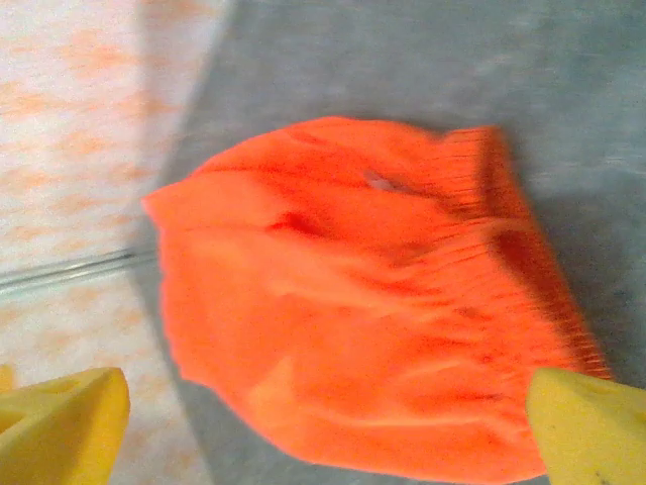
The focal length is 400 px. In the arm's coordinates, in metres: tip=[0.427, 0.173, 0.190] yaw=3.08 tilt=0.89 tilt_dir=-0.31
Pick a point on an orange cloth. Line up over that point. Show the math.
Orange cloth: pixel (375, 325)
Going straight down, the gripper lands at: (525, 283)
Gap right in the image ≈ -0.089 m
Gap up in the image ≈ -0.058 m
Image right, in the arm's axes = (cos(yaw), sin(yaw)) = (cos(3.08), sin(3.08)) = (-0.998, 0.062)
Image up, in the arm's axes = (-sin(yaw), cos(yaw)) = (-0.062, -0.998)
Move = gap right × image right + gap up × image up = -0.089 × (-0.998, 0.062) + (-0.058) × (-0.062, -0.998) = (0.092, 0.052) m
Goal = tip + move = (0.427, 0.173) + (0.092, 0.052) = (0.519, 0.225) m
Distance to move = √(0.092² + 0.052²) = 0.106 m
Already lined up (within 0.02 m)? 0.106 ≥ 0.02, so no
